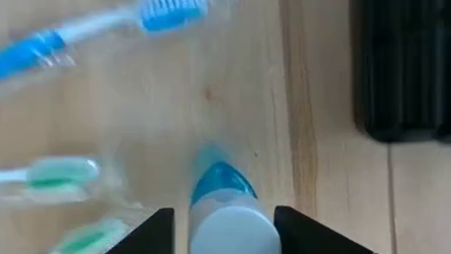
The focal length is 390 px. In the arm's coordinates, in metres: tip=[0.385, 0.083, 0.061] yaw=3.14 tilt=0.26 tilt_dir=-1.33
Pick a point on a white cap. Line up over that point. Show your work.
White cap: at (232, 247)
Where the gripper would land: (232, 227)
Error right in the picture ≈ -0.001 m
Error up in the picture ≈ 0.002 m
Picture right, in the arm's axes = (cos(yaw), sin(yaw)) = (cos(3.14), sin(3.14)) = (-1.000, 0.002)
Picture up, in the arm's axes = (-sin(yaw), cos(yaw)) = (-0.002, -1.000)
Move = error right × picture right + error up × picture up = -0.001 × (-1.000, 0.002) + 0.002 × (-0.002, -1.000) = (0.001, -0.002) m
Goal = tip + move = (0.385, 0.083) + (0.001, -0.002) = (0.386, 0.081) m
Length of the move = √(0.001² + (-0.002)²) = 0.002 m
Already lined up (within 0.02 m)? 0.002 < 0.02, so yes
